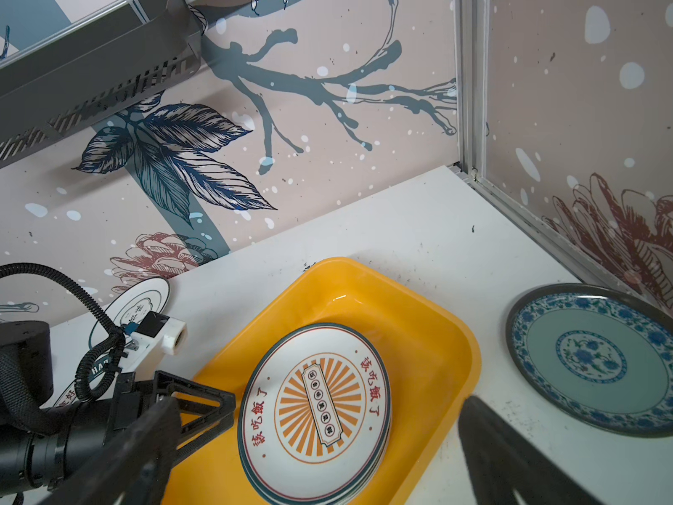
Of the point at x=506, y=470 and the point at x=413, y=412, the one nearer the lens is the point at x=506, y=470.
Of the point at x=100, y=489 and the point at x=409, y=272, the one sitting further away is the point at x=409, y=272.
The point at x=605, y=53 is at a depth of 30.5 cm.
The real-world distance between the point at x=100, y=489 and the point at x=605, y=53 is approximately 47.5 cm.
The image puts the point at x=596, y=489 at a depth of 24.9 cm.
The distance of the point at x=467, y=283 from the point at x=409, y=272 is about 8.2 cm.
